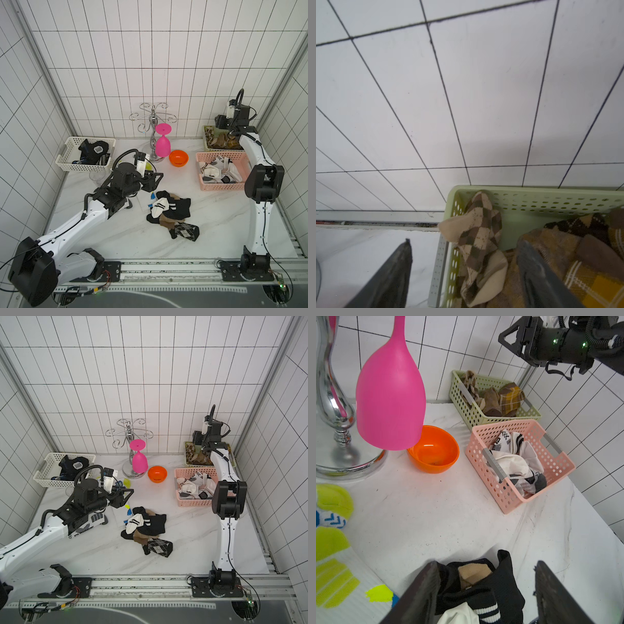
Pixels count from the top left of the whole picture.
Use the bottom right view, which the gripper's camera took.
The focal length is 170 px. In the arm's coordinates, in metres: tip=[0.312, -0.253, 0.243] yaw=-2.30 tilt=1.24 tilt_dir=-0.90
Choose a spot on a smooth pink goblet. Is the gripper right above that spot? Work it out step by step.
Smooth pink goblet: pixel (390, 395)
Going straight down, the gripper lands at: (412, 610)
Error right in the image ~ -0.094 m
Error up in the image ~ 0.156 m
Image right, in the arm's axes = (cos(yaw), sin(yaw)) = (cos(-2.30), sin(-2.30)) = (-0.666, -0.746)
Image up, in the arm's axes = (-sin(yaw), cos(yaw)) = (0.746, -0.666)
Move = error right * image right + error up * image up = -0.094 * (-0.666, -0.746) + 0.156 * (0.746, -0.666) = (0.179, -0.034) m
Goal = tip + move = (0.312, -0.253) + (0.179, -0.034) = (0.491, -0.287) m
Length of the move = sqrt(0.179**2 + (-0.034)**2) = 0.182 m
Lined up (within 0.02 m)? 0.182 >= 0.02, so no
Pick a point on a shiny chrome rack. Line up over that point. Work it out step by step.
Shiny chrome rack: pixel (331, 423)
Going straight down, the gripper lands at: (412, 610)
Error right in the image ~ -0.190 m
Error up in the image ~ 0.211 m
Image right, in the arm's axes = (cos(yaw), sin(yaw)) = (cos(-2.30), sin(-2.30)) = (-0.666, -0.746)
Image up, in the arm's axes = (-sin(yaw), cos(yaw)) = (0.746, -0.666)
Move = error right * image right + error up * image up = -0.190 * (-0.666, -0.746) + 0.211 * (0.746, -0.666) = (0.284, 0.001) m
Goal = tip + move = (0.312, -0.253) + (0.284, 0.001) = (0.596, -0.252) m
Length of the move = sqrt(0.284**2 + 0.001**2) = 0.284 m
Lined up already (within 0.02 m)? 0.284 >= 0.02, so no
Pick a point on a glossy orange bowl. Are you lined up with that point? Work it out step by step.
Glossy orange bowl: pixel (433, 452)
Going straight down, the gripper lands at: (412, 610)
Error right in the image ~ -0.024 m, after correcting for the viewing angle (in raw pixels, the point is right of the landing spot)
Error up in the image ~ 0.275 m
Image right, in the arm's axes = (cos(yaw), sin(yaw)) = (cos(-2.30), sin(-2.30)) = (-0.666, -0.746)
Image up, in the arm's axes = (-sin(yaw), cos(yaw)) = (0.746, -0.666)
Move = error right * image right + error up * image up = -0.024 * (-0.666, -0.746) + 0.275 * (0.746, -0.666) = (0.221, -0.165) m
Goal = tip + move = (0.312, -0.253) + (0.221, -0.165) = (0.533, -0.418) m
Length of the move = sqrt(0.221**2 + (-0.165)**2) = 0.276 m
Lined up (within 0.02 m)? 0.276 >= 0.02, so no
